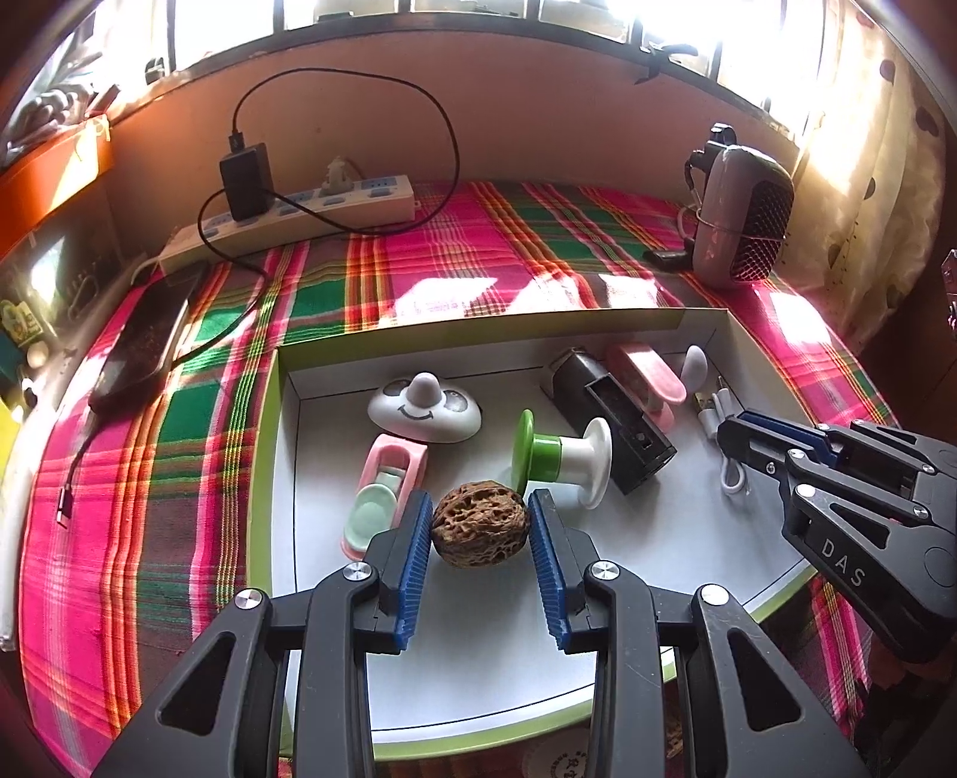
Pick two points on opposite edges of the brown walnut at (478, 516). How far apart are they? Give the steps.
Real size ≈ 2.7 cm
Edge pixels: (473, 482), (486, 566)
Size in pixels = √((486 - 473)² + (566 - 482)²) = 85 px
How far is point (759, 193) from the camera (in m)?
0.183
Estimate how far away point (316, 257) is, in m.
0.248
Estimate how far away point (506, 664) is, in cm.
10.0
